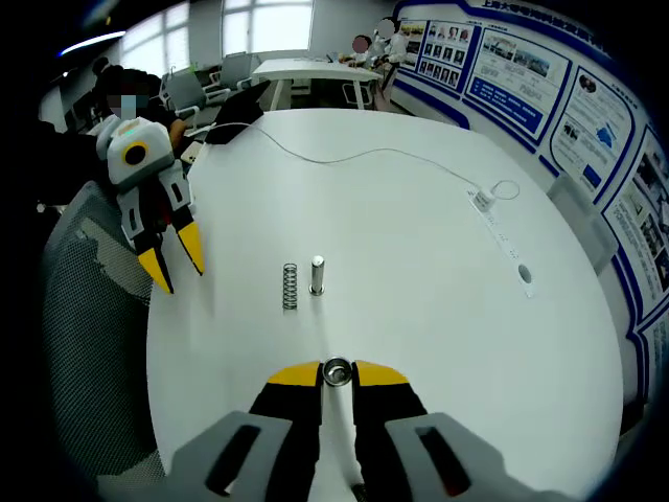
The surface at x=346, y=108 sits 200.0 cm from the camera.
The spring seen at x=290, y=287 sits 23.9 cm from the camera.
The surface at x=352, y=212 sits 32.3 cm from the camera.
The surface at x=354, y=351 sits 21.0 cm from the camera.
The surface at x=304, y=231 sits 29.3 cm from the camera.
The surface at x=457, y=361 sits 21.0 cm from the camera.
